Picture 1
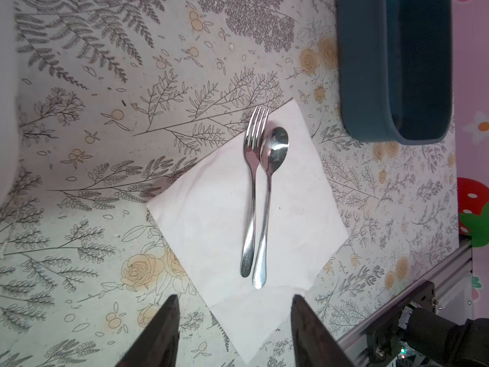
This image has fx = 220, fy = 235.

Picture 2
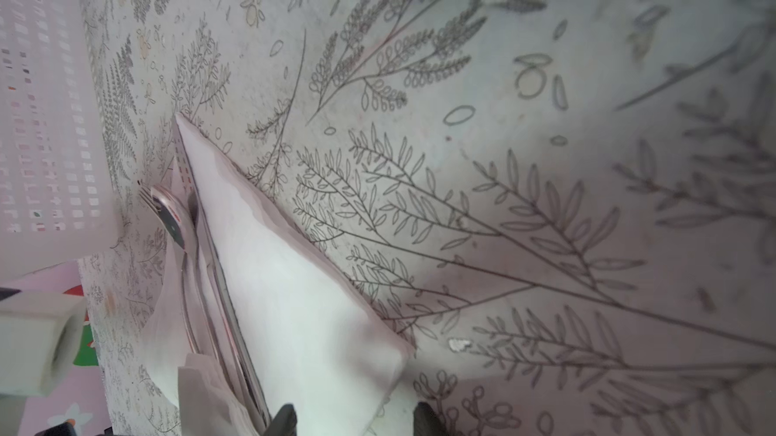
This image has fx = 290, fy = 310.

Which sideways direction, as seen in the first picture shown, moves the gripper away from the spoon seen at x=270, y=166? left
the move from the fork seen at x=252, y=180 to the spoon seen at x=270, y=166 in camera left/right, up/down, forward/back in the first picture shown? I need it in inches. right by 0.8 / up by 0.6 / forward by 0.4
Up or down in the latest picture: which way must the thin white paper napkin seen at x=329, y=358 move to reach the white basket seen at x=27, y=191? up
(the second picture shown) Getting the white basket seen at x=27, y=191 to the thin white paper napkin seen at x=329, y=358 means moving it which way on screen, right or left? right
